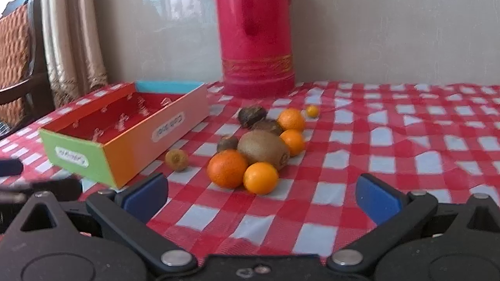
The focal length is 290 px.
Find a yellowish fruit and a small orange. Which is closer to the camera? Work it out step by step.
Yellowish fruit: at (292, 138), depth ≈ 33.7 cm
Small orange: at (260, 177), depth ≈ 27.2 cm
Compare the depths: 27.2 < 33.7
Closer: small orange
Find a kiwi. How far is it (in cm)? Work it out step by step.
Location: (258, 145)
Opposite edges: (238, 143), (289, 154)
Apparent span = √((289 − 238)² + (154 − 143)²) = 52 px
True span ≈ 5.5 cm
Distance = focal length × true span ÷ apparent span = 290 × 5.5 ÷ 52 = 30.7 cm
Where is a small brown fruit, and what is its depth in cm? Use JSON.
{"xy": [176, 159], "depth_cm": 32.5}
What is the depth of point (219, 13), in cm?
53.7
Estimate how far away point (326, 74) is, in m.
0.65
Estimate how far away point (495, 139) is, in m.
0.31
